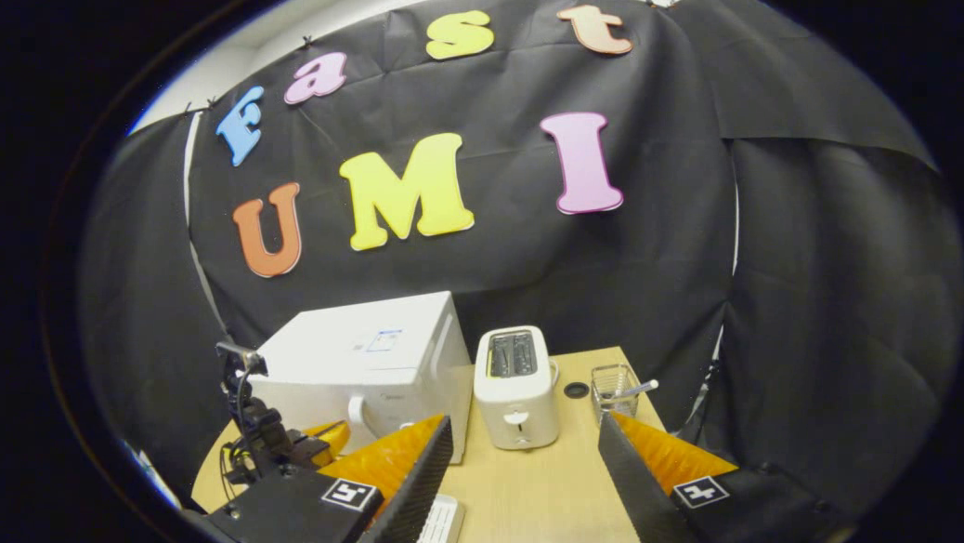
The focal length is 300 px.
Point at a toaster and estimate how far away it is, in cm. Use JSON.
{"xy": [515, 400], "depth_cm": 42.3}
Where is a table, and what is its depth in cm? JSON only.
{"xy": [529, 521], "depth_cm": 33.5}
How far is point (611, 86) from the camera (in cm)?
57.4
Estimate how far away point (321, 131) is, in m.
0.599
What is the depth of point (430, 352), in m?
0.434
